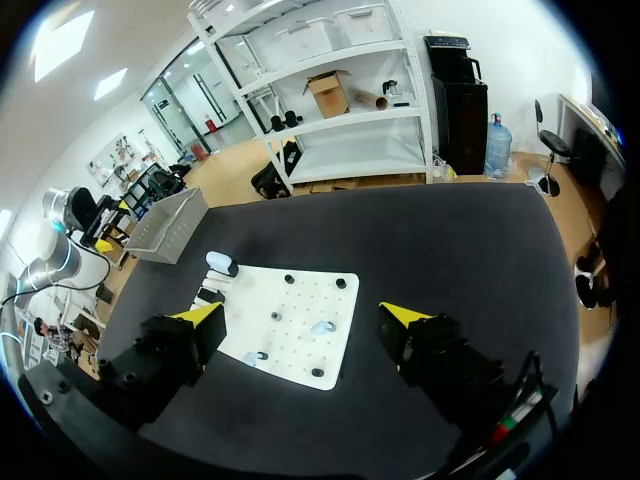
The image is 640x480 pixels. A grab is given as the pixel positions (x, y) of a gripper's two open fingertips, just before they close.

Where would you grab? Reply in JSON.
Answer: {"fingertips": [[209, 270], [244, 265]]}

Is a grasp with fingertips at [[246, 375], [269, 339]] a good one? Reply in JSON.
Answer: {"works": true}

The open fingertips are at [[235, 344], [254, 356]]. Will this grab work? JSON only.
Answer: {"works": false, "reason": "finger_hits_object"}

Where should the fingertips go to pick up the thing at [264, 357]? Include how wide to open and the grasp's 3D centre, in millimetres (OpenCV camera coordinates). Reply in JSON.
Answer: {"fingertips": [[253, 377], [263, 342]], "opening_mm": 53, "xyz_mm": [-65, 168, 240]}

